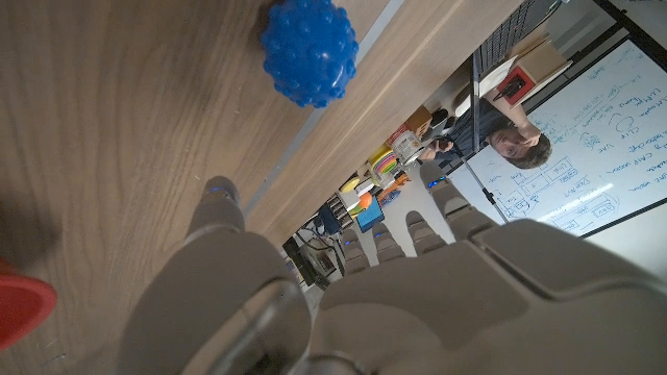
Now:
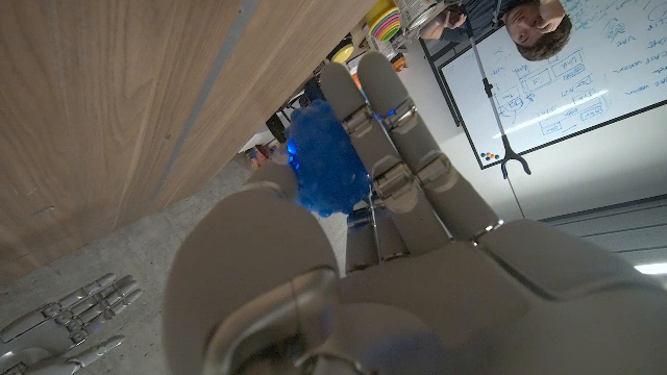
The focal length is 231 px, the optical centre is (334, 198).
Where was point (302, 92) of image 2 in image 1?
[316, 214]
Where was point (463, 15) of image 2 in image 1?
[450, 141]
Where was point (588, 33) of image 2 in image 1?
[567, 145]
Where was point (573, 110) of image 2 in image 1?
[583, 208]
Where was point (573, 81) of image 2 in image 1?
[572, 183]
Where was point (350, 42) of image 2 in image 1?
[356, 175]
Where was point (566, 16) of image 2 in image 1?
[542, 134]
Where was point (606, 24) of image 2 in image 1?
[580, 137]
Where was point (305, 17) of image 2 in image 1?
[317, 172]
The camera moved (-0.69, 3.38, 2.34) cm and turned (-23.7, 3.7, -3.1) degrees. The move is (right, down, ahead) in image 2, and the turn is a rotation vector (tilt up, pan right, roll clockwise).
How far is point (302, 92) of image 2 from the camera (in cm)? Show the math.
Same point in image 1: (316, 214)
Lens distortion: small, but non-square pixels can throw off triangulation
Estimated depth ≈ 79.3 cm
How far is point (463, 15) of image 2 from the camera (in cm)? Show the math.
Same point in image 1: (450, 141)
Lens distortion: small, but non-square pixels can throw off triangulation
Estimated depth ≈ 106.8 cm
